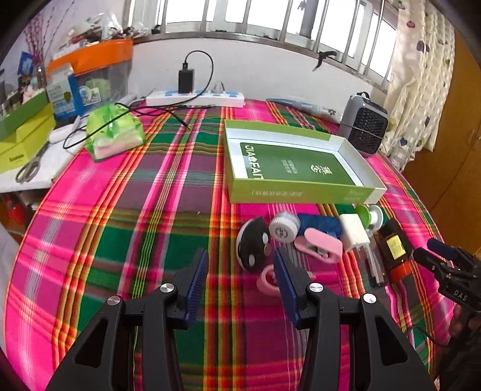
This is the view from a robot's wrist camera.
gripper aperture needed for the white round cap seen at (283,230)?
2.7 cm or so.

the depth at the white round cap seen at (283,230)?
16.2 cm from the camera.

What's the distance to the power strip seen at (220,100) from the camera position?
About 40.6 cm.

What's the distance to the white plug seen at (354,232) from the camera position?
17.1 cm, roughly.

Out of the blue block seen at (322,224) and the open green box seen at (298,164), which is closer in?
That's the blue block.

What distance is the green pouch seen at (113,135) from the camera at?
Roughly 20.7 cm.

